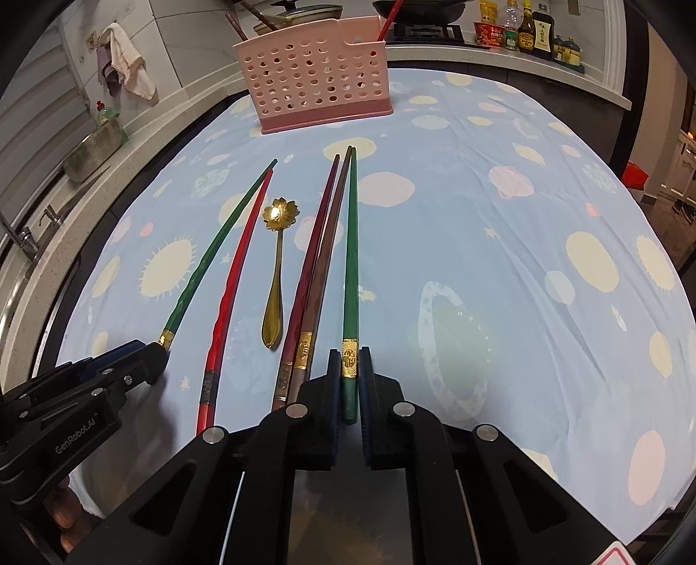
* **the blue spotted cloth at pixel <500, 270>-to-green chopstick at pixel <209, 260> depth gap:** 4.4cm
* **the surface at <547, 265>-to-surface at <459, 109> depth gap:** 14.9cm
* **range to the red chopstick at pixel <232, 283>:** 16.7cm
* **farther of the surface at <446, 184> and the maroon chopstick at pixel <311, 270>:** the surface at <446, 184>
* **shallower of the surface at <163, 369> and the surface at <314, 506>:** the surface at <314, 506>
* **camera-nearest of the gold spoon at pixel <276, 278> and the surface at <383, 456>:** the surface at <383, 456>
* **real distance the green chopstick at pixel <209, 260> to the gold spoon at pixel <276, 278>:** 6.7cm
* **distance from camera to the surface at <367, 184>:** 20.3cm
